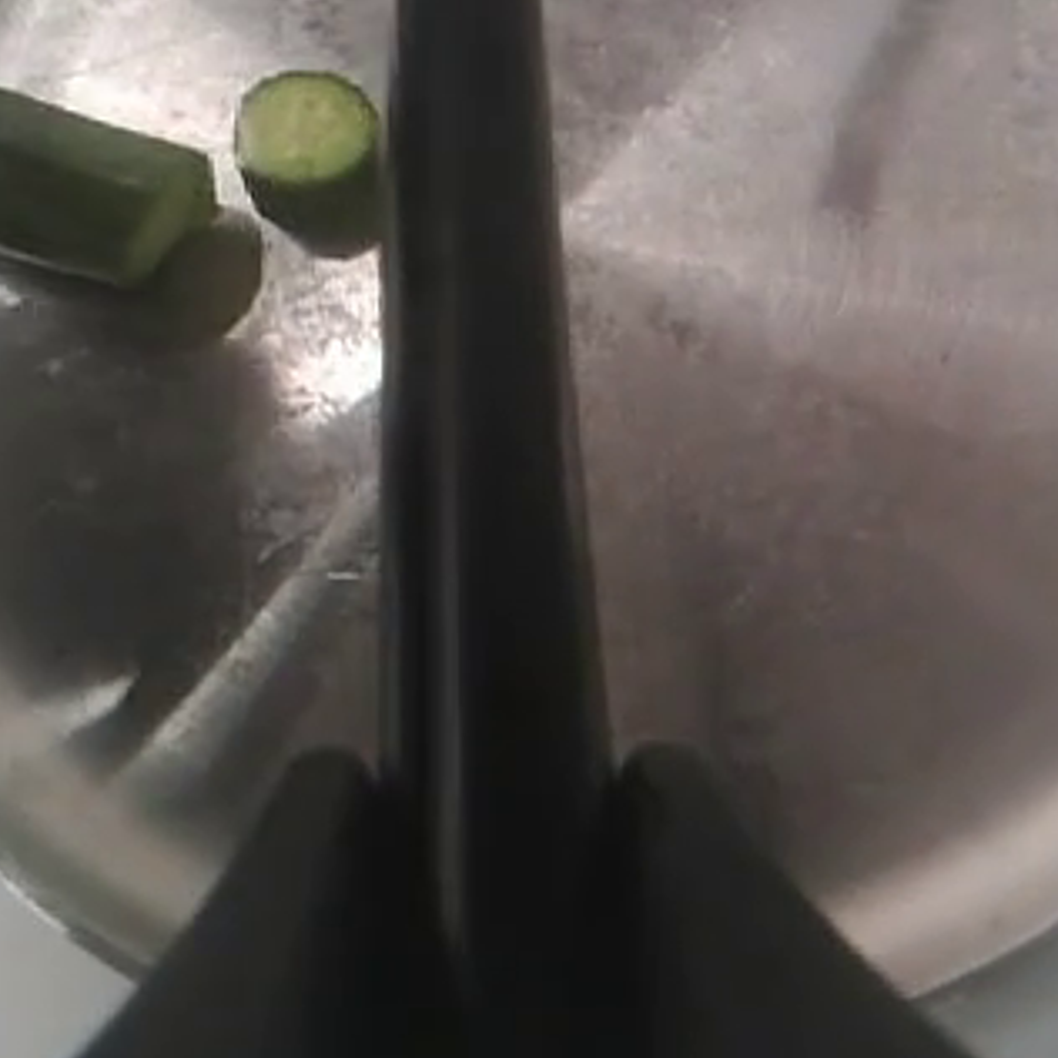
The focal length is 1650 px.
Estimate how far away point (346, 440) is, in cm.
26.8
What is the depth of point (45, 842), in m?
0.253
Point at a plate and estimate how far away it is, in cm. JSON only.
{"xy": [999, 446], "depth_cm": 24.6}
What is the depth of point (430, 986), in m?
0.111
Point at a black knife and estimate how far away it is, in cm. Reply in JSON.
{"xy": [463, 279], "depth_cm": 13.3}
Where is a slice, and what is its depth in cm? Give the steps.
Pixel: (303, 128)
Endpoints: (309, 71), (309, 249)
Apparent size = 249 - 71 = 178 px
Real size ~ 2.8 cm
Depth = focal length * real size / apparent size = 1650 * 2.8 / 178 = 26.0 cm
